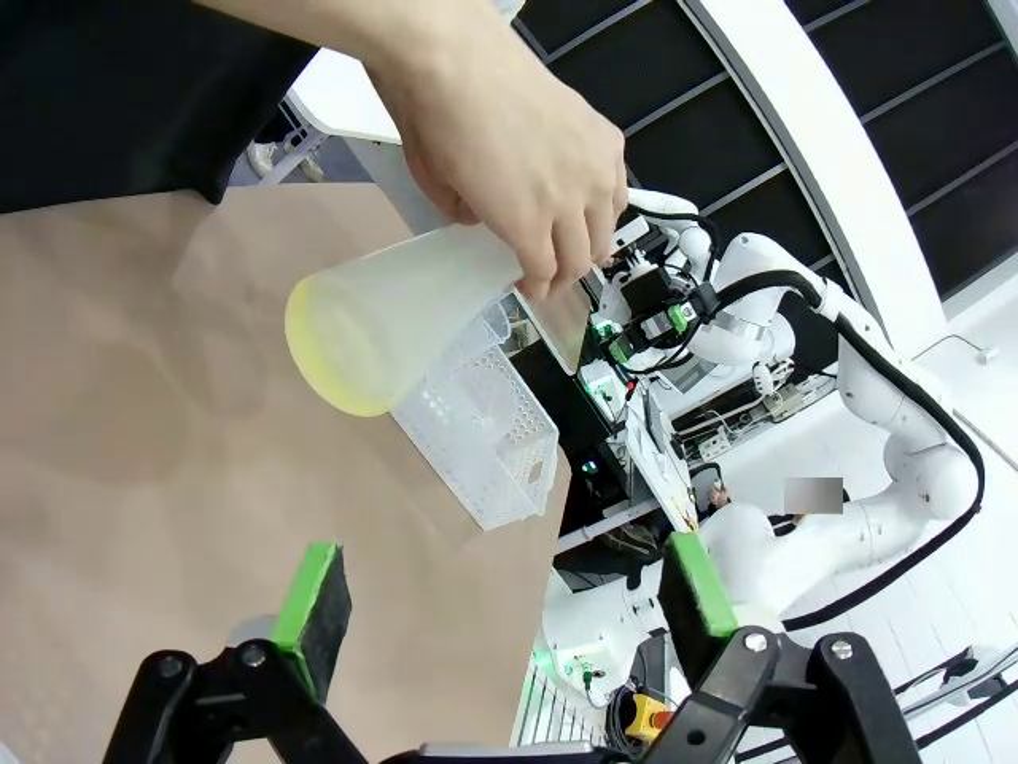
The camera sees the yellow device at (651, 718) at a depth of ninety centimetres.
